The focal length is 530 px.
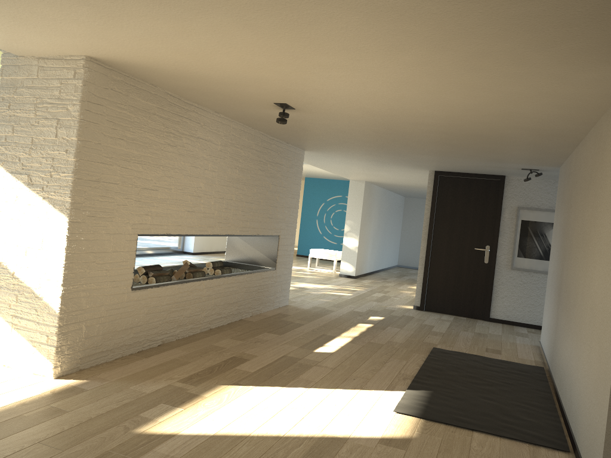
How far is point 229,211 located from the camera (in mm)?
4991

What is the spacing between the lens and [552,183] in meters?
6.81

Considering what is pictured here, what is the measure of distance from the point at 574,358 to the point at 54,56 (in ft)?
12.2

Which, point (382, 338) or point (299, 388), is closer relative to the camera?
point (299, 388)

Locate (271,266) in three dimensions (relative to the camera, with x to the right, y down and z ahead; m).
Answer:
(-0.40, 0.52, 6.22)

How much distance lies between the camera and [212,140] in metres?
4.59

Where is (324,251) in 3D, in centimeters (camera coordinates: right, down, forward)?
(41, 63, 1126)

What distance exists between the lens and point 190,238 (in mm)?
11828

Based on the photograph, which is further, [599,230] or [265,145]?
[265,145]

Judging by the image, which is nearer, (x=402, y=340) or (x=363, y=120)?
(x=363, y=120)

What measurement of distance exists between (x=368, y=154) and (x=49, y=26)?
13.9 ft

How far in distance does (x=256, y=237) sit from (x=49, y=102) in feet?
10.9

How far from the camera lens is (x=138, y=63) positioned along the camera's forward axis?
3.21 metres

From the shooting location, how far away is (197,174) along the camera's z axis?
4.41 m

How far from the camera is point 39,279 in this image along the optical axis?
10.6 feet

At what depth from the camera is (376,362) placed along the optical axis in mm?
4350

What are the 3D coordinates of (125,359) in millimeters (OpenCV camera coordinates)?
(-1272, 966, 3727)

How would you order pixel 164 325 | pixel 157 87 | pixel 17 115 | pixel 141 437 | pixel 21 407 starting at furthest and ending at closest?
pixel 164 325
pixel 157 87
pixel 17 115
pixel 21 407
pixel 141 437

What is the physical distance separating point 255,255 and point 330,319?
1.17 m

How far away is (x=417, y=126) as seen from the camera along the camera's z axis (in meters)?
4.27

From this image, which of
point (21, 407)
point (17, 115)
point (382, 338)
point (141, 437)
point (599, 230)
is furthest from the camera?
point (382, 338)

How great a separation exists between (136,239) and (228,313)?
1.67 metres

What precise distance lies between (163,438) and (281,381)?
1.18 m
